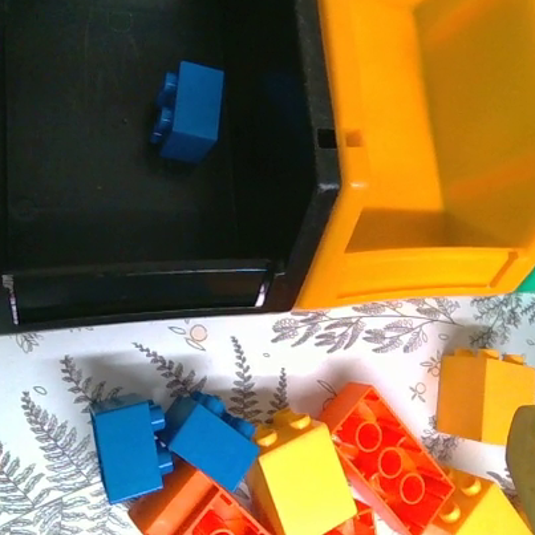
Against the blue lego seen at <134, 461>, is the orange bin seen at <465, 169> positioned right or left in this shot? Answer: right
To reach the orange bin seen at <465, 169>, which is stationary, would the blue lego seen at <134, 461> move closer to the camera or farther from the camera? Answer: farther
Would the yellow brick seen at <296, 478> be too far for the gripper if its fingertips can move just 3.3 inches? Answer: Yes
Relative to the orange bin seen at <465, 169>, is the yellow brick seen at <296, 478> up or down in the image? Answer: down
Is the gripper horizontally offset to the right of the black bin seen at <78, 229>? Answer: Yes
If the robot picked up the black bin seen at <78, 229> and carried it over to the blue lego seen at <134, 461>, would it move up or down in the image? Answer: down
